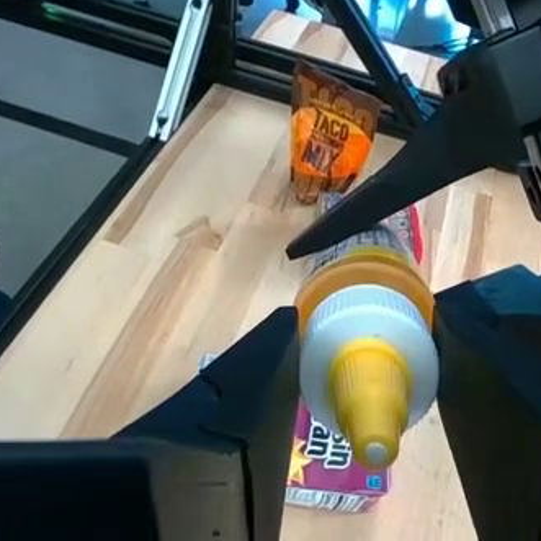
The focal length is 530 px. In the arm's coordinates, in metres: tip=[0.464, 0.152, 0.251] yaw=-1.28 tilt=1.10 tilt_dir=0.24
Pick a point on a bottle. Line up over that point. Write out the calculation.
Bottle: at (366, 296)
Where the gripper would land: (377, 335)
Offset right in the image: about -0.004 m
Offset up in the image: about 0.002 m
Image right, in the arm's axes = (cos(yaw), sin(yaw)) = (cos(-1.28), sin(-1.28)) = (0.287, -0.958)
Image up, in the arm's axes = (-sin(yaw), cos(yaw)) = (0.958, 0.287)
Move = offset right * image right + offset up * image up = -0.004 * (0.287, -0.958) + 0.002 * (0.958, 0.287) = (0.001, 0.004) m
New position = tip + move = (0.464, 0.152) + (0.001, 0.004) = (0.465, 0.156) m
Length of the move = sqrt(0.001^2 + 0.004^2) = 0.004 m
Lined up already (within 0.02 m)? 0.004 < 0.02, so yes
